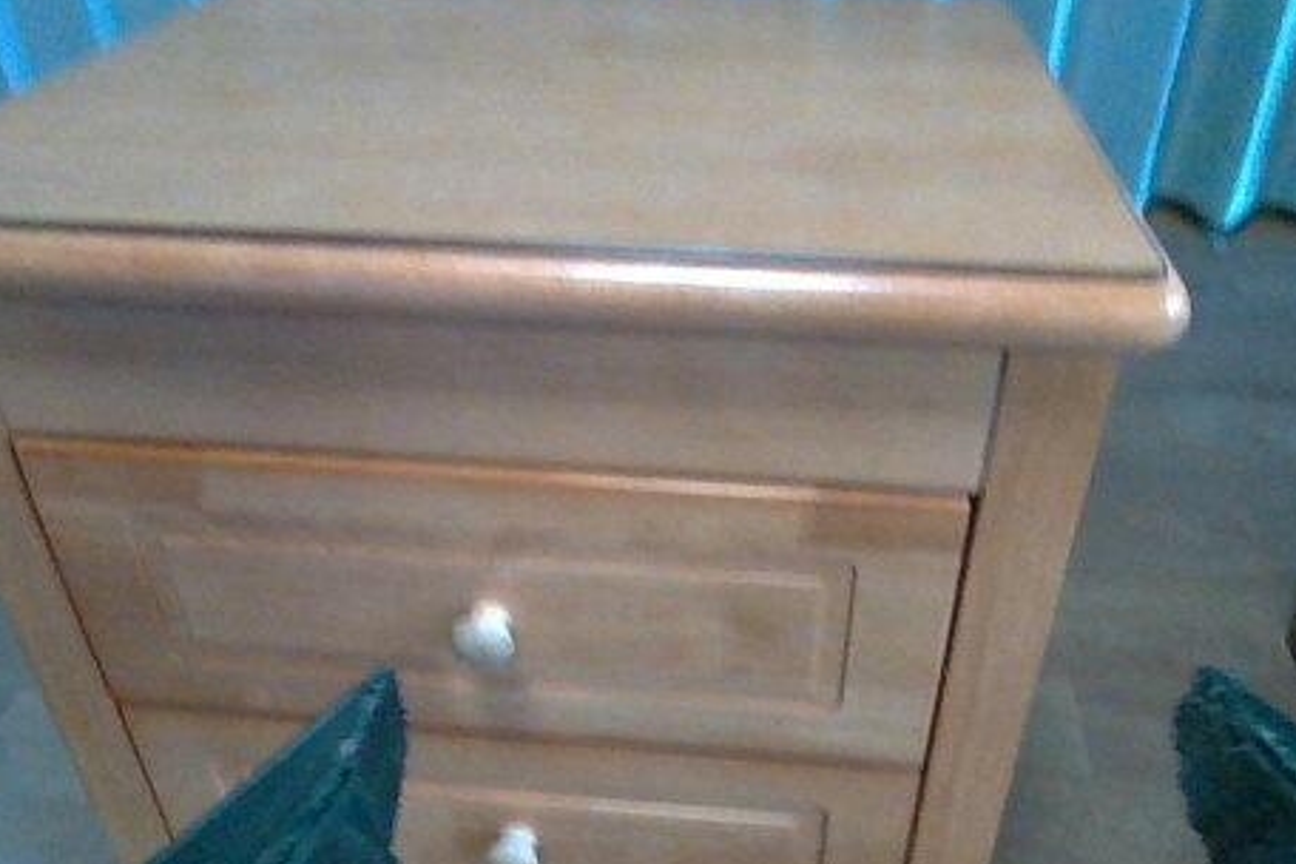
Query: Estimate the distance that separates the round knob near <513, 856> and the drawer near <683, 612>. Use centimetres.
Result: Approximately 17.9 centimetres
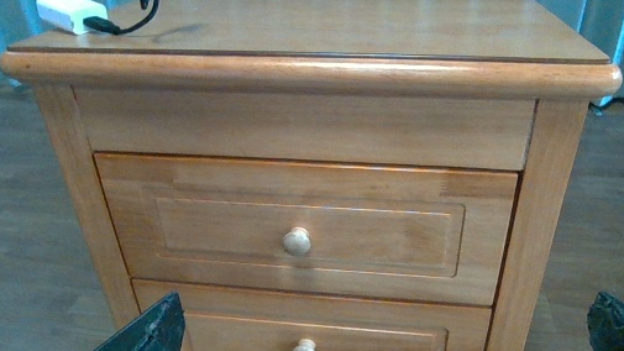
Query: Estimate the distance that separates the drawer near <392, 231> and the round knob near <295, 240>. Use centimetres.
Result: Approximately 8.8 centimetres
